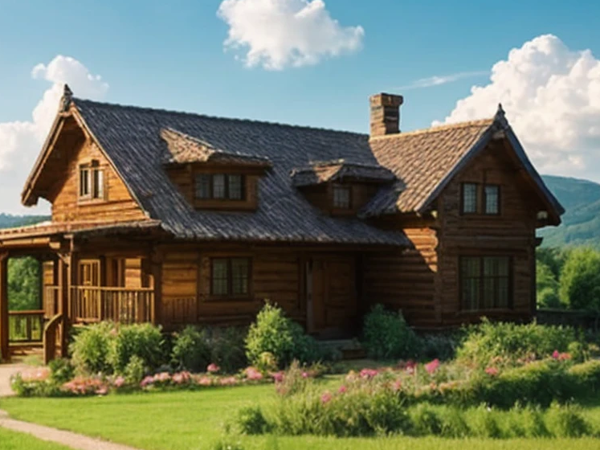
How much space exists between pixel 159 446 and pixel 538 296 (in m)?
51.7

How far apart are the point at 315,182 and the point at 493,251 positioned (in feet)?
22.7

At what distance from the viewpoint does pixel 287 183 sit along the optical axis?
30.2m

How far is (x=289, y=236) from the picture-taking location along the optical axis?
86.4 feet

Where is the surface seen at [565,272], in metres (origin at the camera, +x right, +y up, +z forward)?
(16.07, -2.94, 53.67)

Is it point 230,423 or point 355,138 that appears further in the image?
point 355,138

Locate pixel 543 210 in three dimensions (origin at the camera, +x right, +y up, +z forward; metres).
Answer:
(8.99, 0.51, 32.75)

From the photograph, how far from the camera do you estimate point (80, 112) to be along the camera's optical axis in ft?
88.4

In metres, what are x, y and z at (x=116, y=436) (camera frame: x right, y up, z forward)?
(-3.10, -3.59, 14.28)

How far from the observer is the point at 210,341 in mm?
23396

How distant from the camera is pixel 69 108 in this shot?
27254mm

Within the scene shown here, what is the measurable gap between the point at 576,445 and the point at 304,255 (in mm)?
14799

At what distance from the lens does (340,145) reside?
1362 inches

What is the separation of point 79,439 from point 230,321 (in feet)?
39.2

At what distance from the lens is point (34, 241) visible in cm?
2504

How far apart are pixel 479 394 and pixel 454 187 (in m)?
12.0

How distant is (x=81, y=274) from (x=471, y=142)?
14084 mm

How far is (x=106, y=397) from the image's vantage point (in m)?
19.4

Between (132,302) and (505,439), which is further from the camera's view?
(132,302)

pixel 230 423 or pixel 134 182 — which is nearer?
pixel 230 423

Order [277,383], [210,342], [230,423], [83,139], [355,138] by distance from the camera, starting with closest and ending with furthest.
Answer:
[230,423] < [277,383] < [210,342] < [83,139] < [355,138]

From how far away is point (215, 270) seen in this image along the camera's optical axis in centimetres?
2622

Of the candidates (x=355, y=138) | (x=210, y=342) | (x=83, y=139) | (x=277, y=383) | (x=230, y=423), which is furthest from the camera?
(x=355, y=138)
